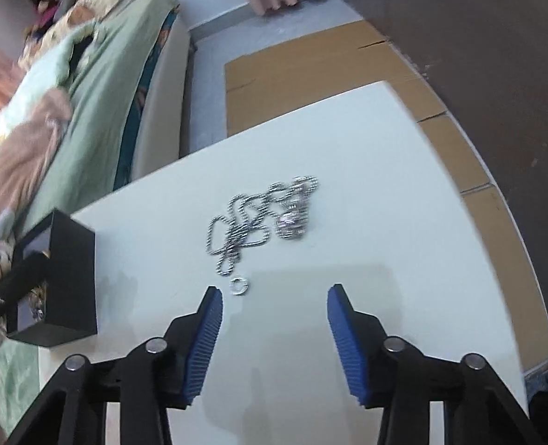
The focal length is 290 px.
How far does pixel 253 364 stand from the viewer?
16.5cm

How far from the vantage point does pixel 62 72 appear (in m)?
0.563

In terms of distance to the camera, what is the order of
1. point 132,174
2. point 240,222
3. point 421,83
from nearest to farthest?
point 240,222 → point 132,174 → point 421,83

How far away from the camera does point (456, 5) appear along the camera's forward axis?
0.399m

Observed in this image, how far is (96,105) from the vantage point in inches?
19.38

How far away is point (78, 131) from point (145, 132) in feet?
0.730

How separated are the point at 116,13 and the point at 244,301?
61.90 inches

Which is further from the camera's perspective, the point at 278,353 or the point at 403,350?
the point at 278,353

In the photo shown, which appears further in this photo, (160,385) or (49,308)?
(49,308)

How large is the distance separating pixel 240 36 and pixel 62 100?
1.087 m

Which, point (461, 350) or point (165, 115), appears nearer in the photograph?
point (461, 350)

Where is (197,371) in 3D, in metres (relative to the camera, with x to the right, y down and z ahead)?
(-0.023, 0.046, 0.077)

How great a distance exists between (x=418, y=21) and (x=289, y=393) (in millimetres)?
923

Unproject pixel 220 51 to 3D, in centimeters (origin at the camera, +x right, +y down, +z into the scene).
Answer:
(-27.0, -86.1, 124.3)

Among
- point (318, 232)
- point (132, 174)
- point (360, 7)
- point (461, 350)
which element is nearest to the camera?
point (461, 350)

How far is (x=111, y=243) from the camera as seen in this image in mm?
256

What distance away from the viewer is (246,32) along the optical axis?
1.259 meters

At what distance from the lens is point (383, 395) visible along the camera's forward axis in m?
0.062

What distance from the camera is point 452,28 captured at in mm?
472

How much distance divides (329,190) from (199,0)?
1618mm

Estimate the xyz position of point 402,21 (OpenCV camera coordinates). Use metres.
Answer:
(0.425, -0.658, 0.697)

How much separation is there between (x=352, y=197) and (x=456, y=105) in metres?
0.707

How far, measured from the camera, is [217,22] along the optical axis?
132.2 cm
